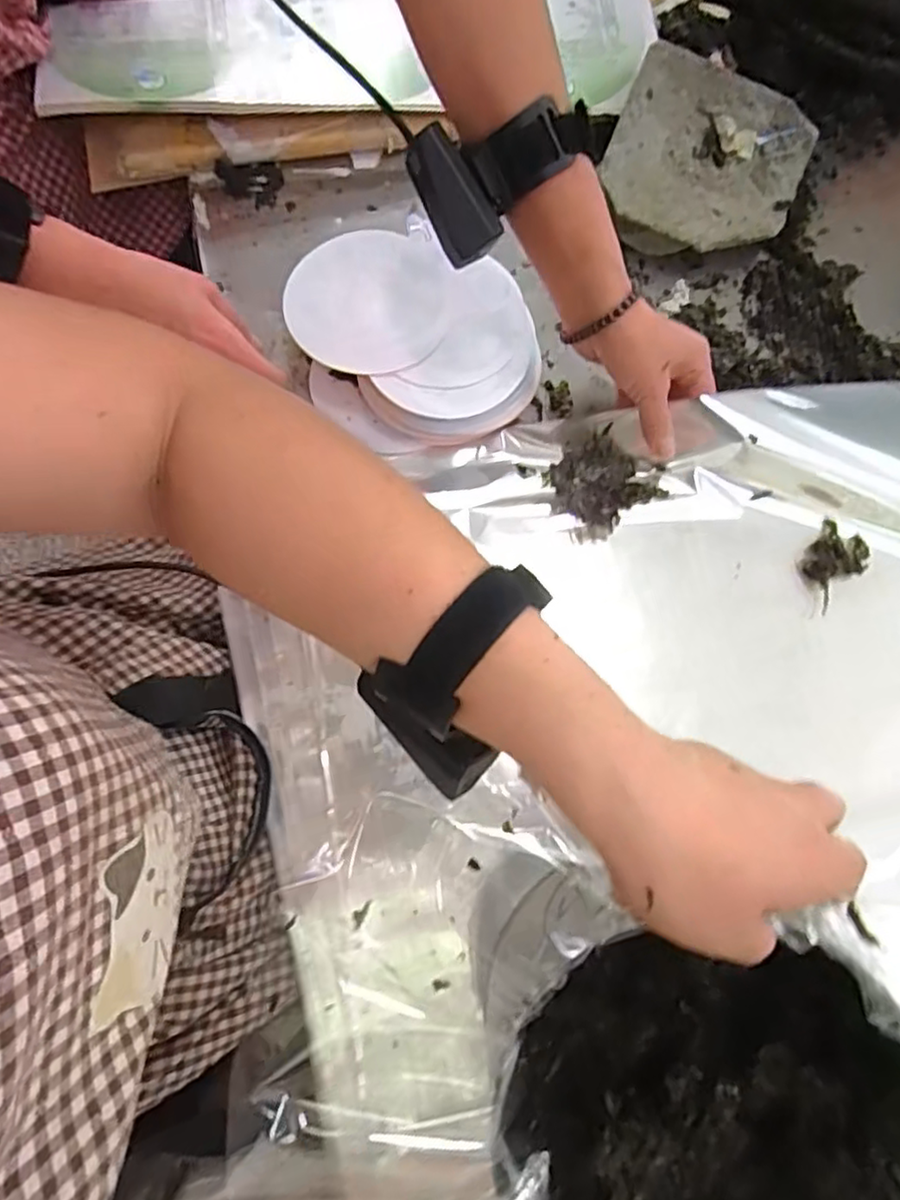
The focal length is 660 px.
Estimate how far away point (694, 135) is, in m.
0.50
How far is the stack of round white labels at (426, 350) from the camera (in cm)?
48.9
